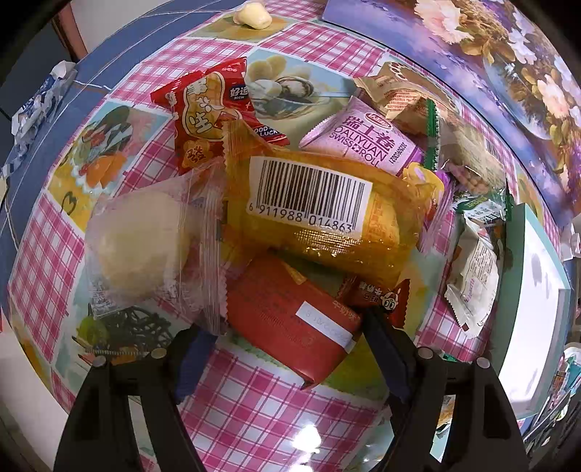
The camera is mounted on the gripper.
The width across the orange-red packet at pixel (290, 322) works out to 4.2 cm.
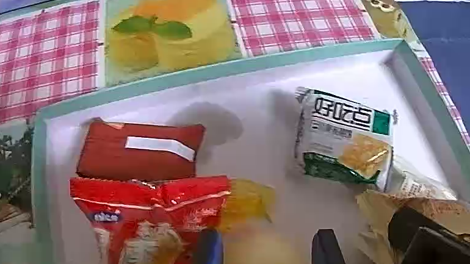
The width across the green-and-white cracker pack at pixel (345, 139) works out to 6.5 cm.
